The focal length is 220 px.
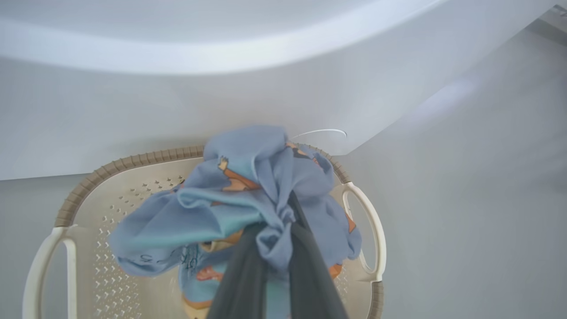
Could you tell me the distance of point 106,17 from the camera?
0.12m

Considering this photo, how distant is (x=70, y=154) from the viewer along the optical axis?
213 millimetres

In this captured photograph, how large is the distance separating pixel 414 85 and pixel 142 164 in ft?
0.98

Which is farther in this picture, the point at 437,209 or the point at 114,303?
the point at 437,209

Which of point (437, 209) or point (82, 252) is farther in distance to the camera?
point (437, 209)

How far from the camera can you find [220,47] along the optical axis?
0.510ft

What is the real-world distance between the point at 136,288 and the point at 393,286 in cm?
38.4

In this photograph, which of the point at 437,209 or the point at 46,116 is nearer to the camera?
the point at 46,116

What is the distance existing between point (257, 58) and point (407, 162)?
45.0cm

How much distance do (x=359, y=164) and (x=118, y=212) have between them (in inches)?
15.68

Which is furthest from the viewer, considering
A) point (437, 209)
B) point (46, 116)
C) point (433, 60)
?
point (437, 209)

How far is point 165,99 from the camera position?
173mm

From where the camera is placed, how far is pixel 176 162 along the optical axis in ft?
0.72

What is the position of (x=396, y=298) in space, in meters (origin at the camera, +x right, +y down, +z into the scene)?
(0.188, 0.240, 0.350)

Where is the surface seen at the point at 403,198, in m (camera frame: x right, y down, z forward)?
(0.246, 0.090, 0.441)

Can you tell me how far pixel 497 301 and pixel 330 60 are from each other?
0.57 metres

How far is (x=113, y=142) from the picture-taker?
211 millimetres

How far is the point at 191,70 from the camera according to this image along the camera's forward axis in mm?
156

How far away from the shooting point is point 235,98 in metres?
0.19

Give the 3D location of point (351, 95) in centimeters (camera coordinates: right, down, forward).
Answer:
(7.4, -6.3, 23.3)

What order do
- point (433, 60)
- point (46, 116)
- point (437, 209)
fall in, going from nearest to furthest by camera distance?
point (46, 116)
point (433, 60)
point (437, 209)

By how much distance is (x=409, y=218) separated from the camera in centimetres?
42.6

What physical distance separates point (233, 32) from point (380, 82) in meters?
0.15
